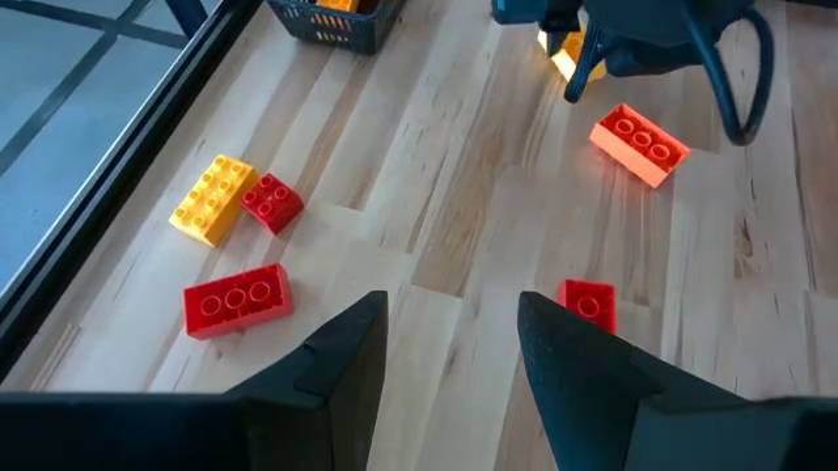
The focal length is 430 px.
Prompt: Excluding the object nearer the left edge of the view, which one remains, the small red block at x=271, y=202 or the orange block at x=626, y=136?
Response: the orange block

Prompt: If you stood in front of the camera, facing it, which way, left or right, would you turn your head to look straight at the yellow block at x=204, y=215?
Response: right

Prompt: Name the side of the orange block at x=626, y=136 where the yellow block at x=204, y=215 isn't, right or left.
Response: right

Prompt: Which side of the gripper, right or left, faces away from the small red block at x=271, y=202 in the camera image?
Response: right

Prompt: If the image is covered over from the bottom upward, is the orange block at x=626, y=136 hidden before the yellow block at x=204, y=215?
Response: no

